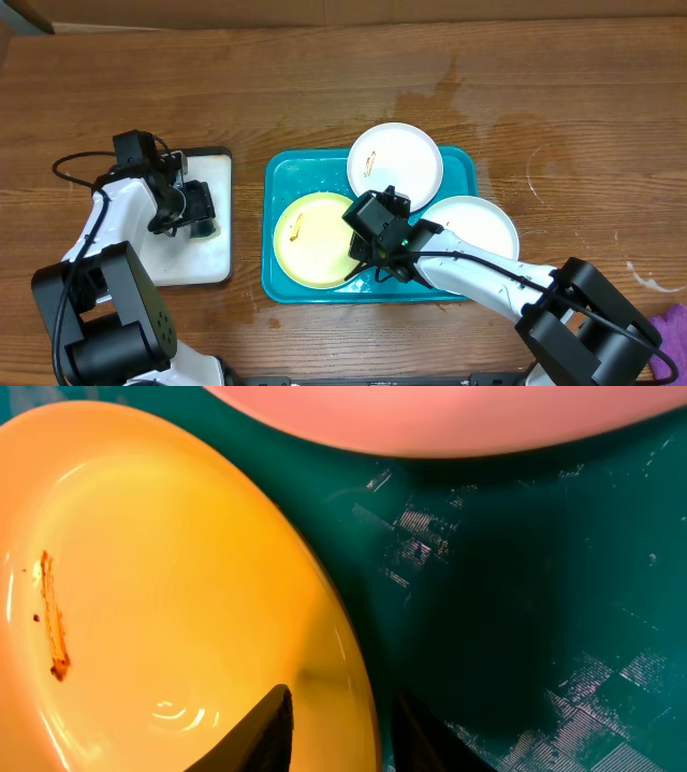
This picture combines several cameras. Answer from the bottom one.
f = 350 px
the teal tray at x=516, y=601 to the yellow plate at x=161, y=579 dist:
11.6 centimetres.
the teal tray at x=516, y=601 depth estimate:
8.8 centimetres.
Euclidean distance pixel x=188, y=697 to pixel x=237, y=609:
4.4 centimetres.
the yellow plate at x=161, y=579 vs pixel x=283, y=544 nearer:
Pixel x=283, y=544.
range pixel x=204, y=549 to pixel x=225, y=641:
3.2 centimetres.
pixel x=237, y=609 vs pixel x=532, y=712 depth delta:
2.5 centimetres.
